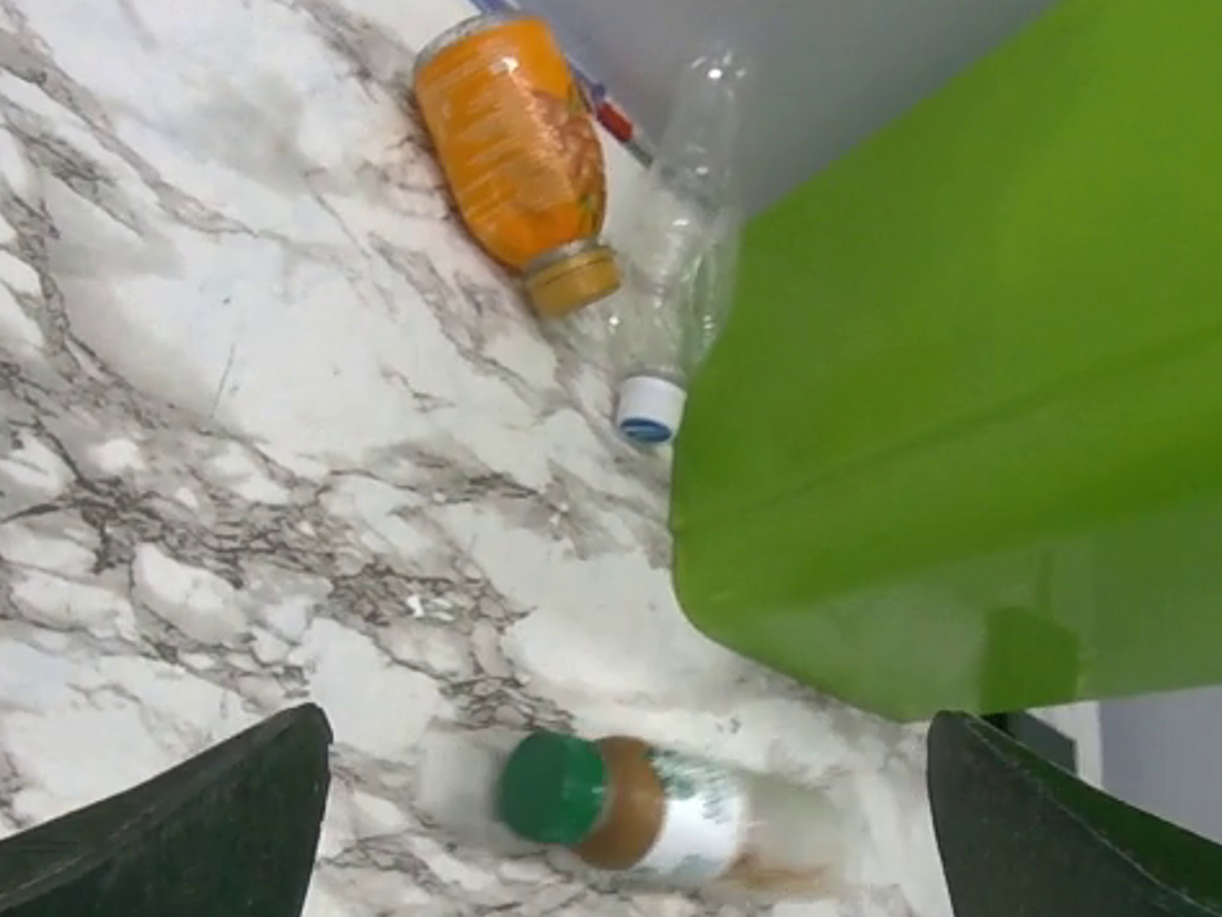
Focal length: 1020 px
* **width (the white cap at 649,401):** 2.9 cm
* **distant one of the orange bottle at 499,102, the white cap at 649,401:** the white cap
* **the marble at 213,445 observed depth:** 33.7 cm
